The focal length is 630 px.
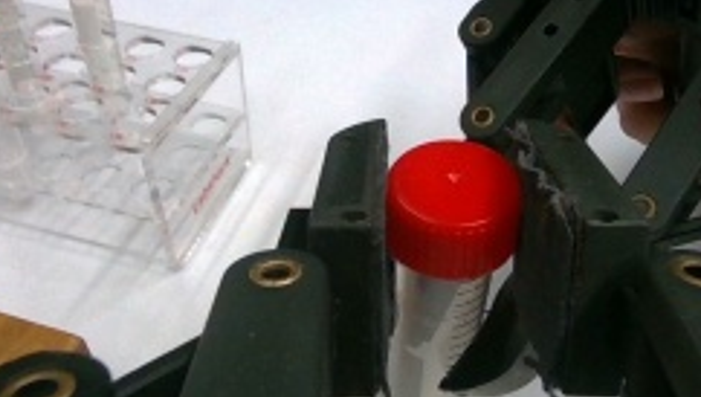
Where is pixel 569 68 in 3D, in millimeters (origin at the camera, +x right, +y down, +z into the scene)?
(48, -29, 135)

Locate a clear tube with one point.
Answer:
(424, 372)

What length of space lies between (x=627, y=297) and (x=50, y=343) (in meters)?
0.139

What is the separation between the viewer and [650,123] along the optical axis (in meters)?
0.174

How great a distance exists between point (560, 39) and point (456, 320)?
0.211 ft

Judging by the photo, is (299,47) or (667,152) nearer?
(667,152)

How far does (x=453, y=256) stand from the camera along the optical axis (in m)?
0.097

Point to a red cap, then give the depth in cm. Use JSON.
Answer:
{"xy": [450, 207], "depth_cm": 9.7}

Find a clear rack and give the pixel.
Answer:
(50, 137)

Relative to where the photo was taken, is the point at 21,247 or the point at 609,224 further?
the point at 21,247

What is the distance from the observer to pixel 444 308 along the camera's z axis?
0.106 meters

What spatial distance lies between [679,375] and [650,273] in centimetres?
1.3

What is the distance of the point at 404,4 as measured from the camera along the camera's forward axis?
0.465 metres

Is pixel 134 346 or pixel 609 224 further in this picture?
pixel 134 346

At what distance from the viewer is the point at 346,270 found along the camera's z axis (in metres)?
0.074

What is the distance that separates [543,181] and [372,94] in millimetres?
301

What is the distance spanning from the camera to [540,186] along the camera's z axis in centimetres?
8.9

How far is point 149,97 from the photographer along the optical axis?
0.262 metres

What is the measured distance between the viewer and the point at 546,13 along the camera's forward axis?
0.435 feet

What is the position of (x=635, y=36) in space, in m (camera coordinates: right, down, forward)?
(0.072, -0.041, 0.152)
